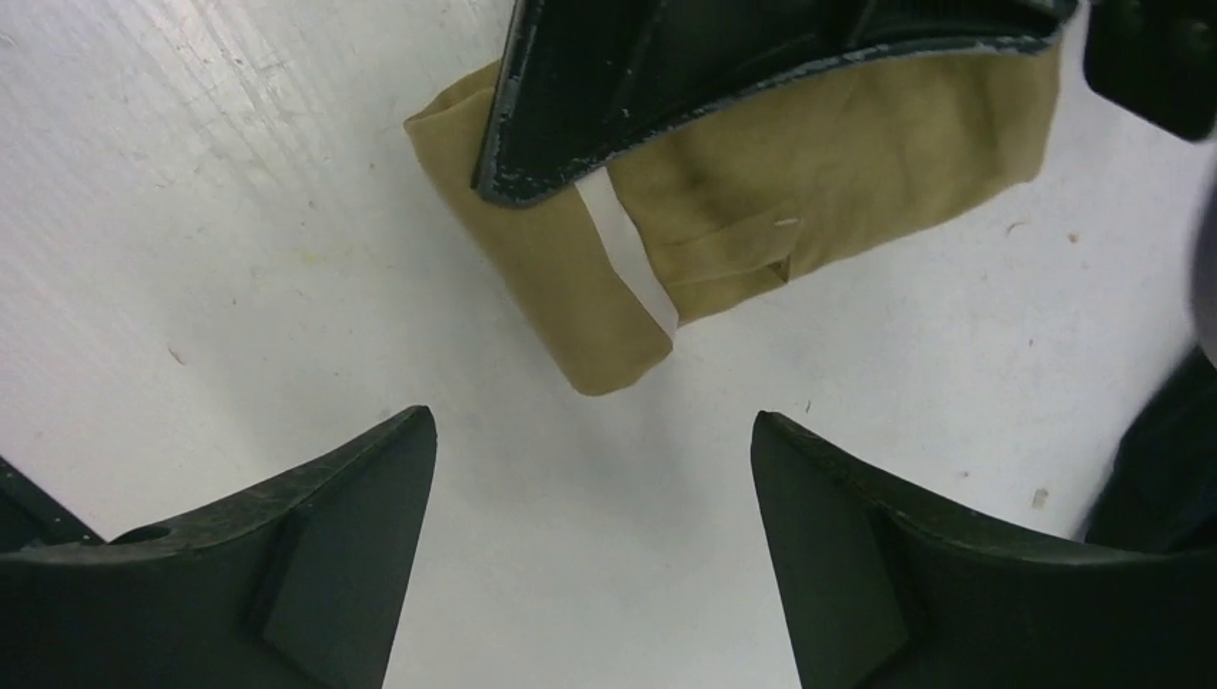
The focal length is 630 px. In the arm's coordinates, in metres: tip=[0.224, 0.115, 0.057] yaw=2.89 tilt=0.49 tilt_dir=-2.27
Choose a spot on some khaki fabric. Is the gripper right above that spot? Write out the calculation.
Khaki fabric: at (864, 151)
Going straight down, the gripper lands at: (572, 374)
Gap right in the picture ~ 0.093 m
Gap up in the picture ~ 0.054 m
Picture right, in the arm's axes = (cos(yaw), sin(yaw)) = (cos(2.89), sin(2.89)) = (-0.969, 0.249)
Picture up, in the arm's axes = (-sin(yaw), cos(yaw)) = (-0.249, -0.969)
Move = gap right * picture right + gap up * picture up = 0.093 * (-0.969, 0.249) + 0.054 * (-0.249, -0.969) = (-0.104, -0.029) m
Target = tip + move = (0.224, 0.115) + (-0.104, -0.029) = (0.120, 0.086) m
Length of the move = sqrt((-0.104)**2 + (-0.029)**2) = 0.108 m
Lined up (within 0.02 m)? 0.108 >= 0.02, so no
